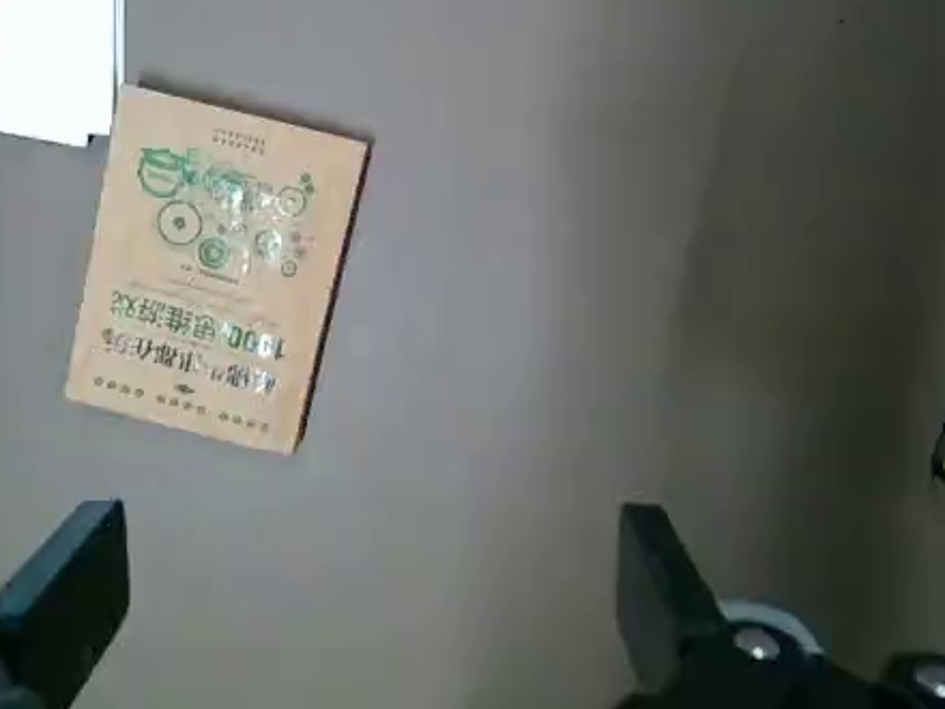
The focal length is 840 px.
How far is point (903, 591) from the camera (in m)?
0.612
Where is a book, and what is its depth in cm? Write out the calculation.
Position in the image: (226, 203)
Endpoints: (173, 427), (246, 115)
Size in the image = √((246 - 173)² + (427 - 115)²) = 320 px
Physical size ≈ 23.2 cm
Distance = focal length × physical size / size in the image = 840 × 23.2 / 320 = 60.9 cm
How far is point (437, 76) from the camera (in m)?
0.566
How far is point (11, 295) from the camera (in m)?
0.601
